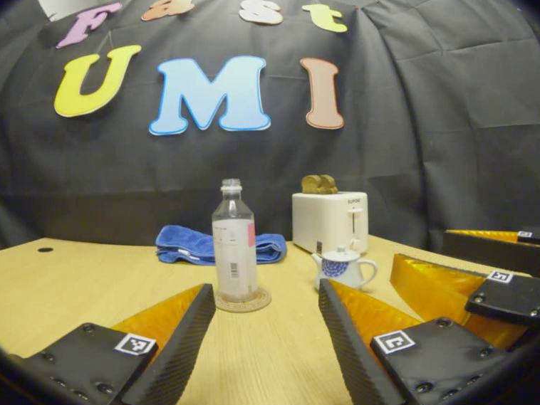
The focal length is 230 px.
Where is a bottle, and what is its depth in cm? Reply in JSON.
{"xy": [234, 216], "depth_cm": 34.2}
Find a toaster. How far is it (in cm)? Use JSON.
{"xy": [328, 215], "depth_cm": 52.4}
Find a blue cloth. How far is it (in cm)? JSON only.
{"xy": [186, 245], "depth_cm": 62.0}
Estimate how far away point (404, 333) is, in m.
0.061
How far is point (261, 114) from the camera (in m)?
0.694
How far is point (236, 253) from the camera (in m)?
0.340
